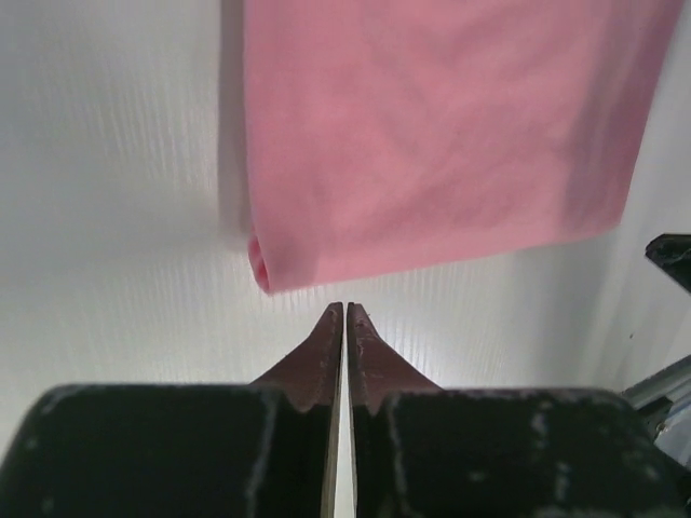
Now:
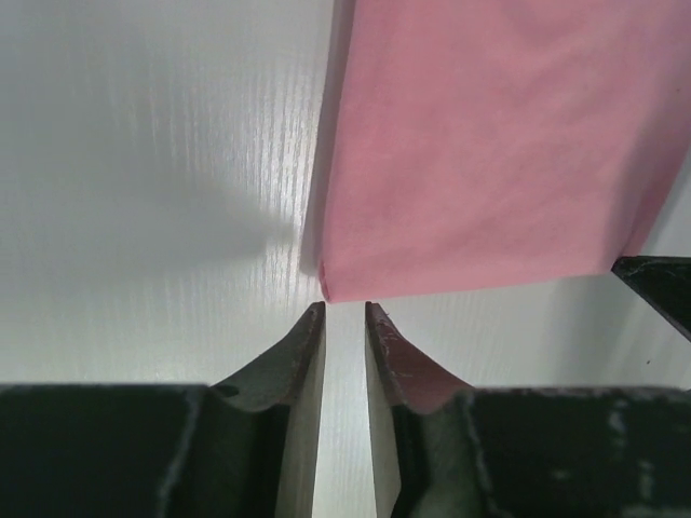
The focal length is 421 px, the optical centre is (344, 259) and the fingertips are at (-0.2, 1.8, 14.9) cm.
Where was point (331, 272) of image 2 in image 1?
[265, 257]
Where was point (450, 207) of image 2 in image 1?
[387, 180]
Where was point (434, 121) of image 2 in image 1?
[352, 86]
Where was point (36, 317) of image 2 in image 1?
out of view
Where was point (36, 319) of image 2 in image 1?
out of view
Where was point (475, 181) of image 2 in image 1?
[410, 150]
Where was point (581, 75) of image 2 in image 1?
[517, 26]
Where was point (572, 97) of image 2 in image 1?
[512, 51]
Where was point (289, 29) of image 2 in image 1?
out of view
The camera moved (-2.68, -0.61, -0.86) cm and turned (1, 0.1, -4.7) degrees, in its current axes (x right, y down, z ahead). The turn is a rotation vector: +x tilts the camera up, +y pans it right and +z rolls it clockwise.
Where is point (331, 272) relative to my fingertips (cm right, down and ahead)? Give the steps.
Same point in image 1: (265, 257)
Lens distortion: small
With the camera's turn undone = (265, 257) rotated by (-1, -0.1, 4.7) degrees = (264, 258)
Parallax in x = 264 - 331 = -67 px
Pixels from centre = 264 - 344 = -80 px
Depth = (focal length × move right - pixels from centre × move ahead) / parallax = (421 × (-2.68) - (-80) × (-0.86)) / (-67) = (-1128.28 - 68.8) / (-67) = -1197.08 / (-67) = 17.9 cm
Right of the camera = (x - centre x) × depth / focal length = (331 - 344) × 17.9 / 421 = -0.6 cm
Down from the camera = (y - centre y) × depth / focal length = (272 - 259) × 17.9 / 421 = 0.6 cm
From the fingertips = (right, down, depth) - fingertips = (-0.6, 0.6, 17.9) - (-0.2, 1.8, 14.9) = (-0.4, -1.2, 3.0) cm
Is that point where the fingertips would close? no
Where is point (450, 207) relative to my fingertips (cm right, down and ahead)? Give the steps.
Same point in image 1: (387, 180)
Lens distortion: small
With the camera's turn undone = (387, 180) rotated by (-1, -0.1, 4.7) degrees = (392, 191)
Parallax in x = 392 - 450 = -58 px
Pixels from centre = 392 - 344 = 48 px
Depth = (focal length × move right - pixels from centre × move ahead) / parallax = (421 × (-2.68) - 48 × (-0.86)) / (-58) = (-1128.28 - (-41.28)) / (-58) = -1087 / (-58) = 18.7 cm
Right of the camera = (x - centre x) × depth / focal length = (450 - 344) × 18.7 / 421 = 4.7 cm
Down from the camera = (y - centre y) × depth / focal length = (207 - 259) × 18.7 / 421 = -2.3 cm
From the fingertips = (right, down, depth) - fingertips = (4.7, -2.3, 18.7) - (-0.2, 1.8, 14.9) = (4.9, -4.1, 3.8) cm
Is that point where the fingertips would close? no
